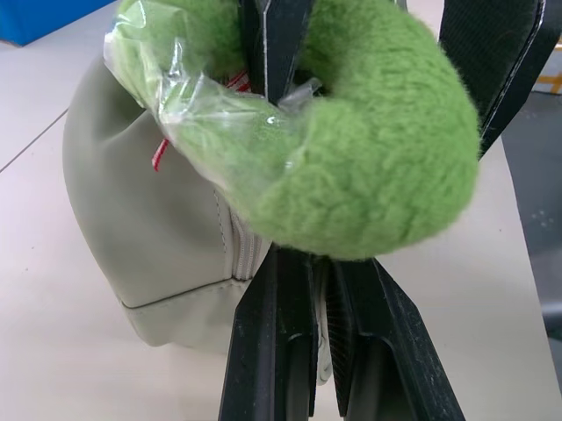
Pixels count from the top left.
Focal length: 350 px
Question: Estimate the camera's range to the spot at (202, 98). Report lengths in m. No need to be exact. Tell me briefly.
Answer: The spot at (202, 98) has a depth from the camera of 0.06 m.

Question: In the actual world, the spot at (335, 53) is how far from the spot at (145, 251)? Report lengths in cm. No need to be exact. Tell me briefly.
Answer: The estimated distance from the spot at (145, 251) to the spot at (335, 53) is 8 cm.

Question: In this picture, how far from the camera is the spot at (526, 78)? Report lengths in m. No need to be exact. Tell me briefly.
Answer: The z-distance from the camera to the spot at (526, 78) is 0.07 m.

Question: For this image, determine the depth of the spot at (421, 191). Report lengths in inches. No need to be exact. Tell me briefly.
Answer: From where the picture was taken, the spot at (421, 191) is about 2 in away.

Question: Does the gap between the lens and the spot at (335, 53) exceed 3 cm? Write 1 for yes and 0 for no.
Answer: 1

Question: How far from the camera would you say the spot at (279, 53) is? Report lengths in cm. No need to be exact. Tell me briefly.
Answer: The spot at (279, 53) has a depth from the camera of 6 cm.

